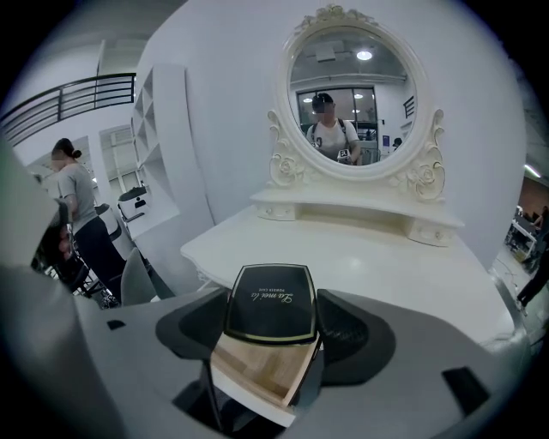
### distance from camera to the surface at column 277, row 130?
Roughly 43.9 centimetres.

### camera to the black compact longer than camera to the surface at column 380, row 167? (yes/no)
No.

### Relative to the camera, is the surface at column 287, row 309 farther off than the surface at column 340, row 333? (yes/no)
Yes.

